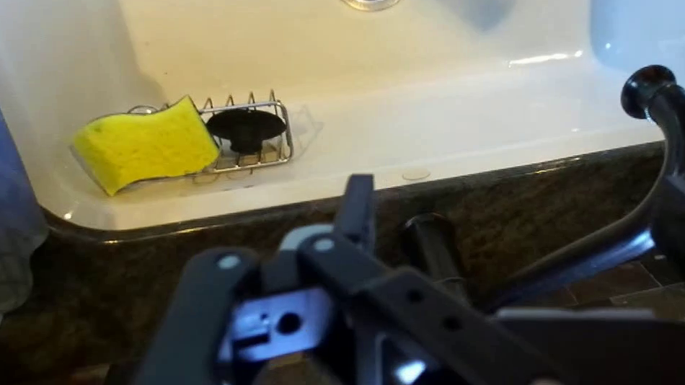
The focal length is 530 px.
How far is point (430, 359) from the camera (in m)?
0.079
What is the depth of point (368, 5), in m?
0.678
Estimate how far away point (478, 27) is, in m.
0.712
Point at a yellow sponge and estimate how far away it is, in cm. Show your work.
Pixel: (135, 147)
Edge pixels: (84, 162), (205, 128)
Apparent size = sqrt((205 - 84)^2 + (162 - 128)^2) = 126 px
Physical size: about 11.7 cm
Depth = focal length * physical size / apparent size = 530 * 11.7 / 126 = 49.2 cm
